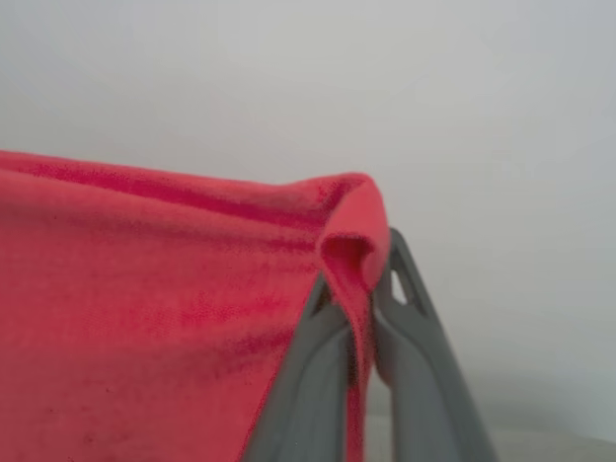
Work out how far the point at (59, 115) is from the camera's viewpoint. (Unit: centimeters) 42.1 cm.
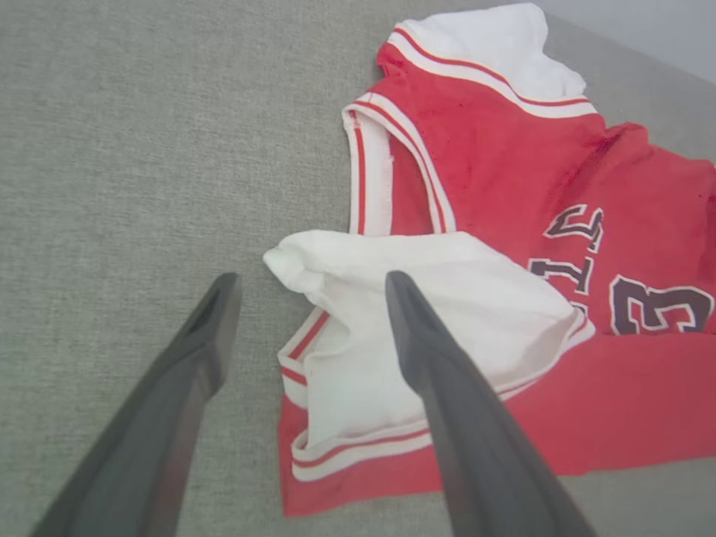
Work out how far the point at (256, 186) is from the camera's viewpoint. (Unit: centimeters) 18.3 cm.
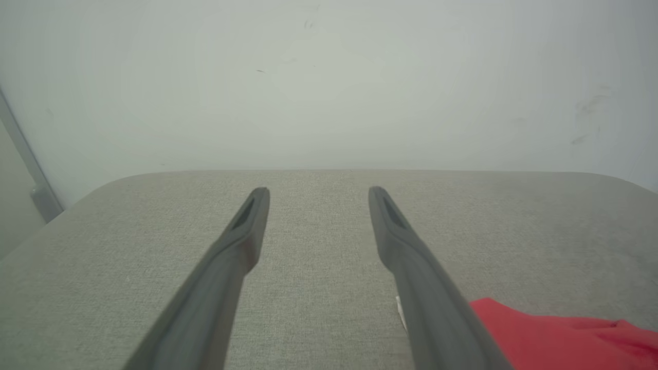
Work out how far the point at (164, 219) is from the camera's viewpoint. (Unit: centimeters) 34.0 cm.
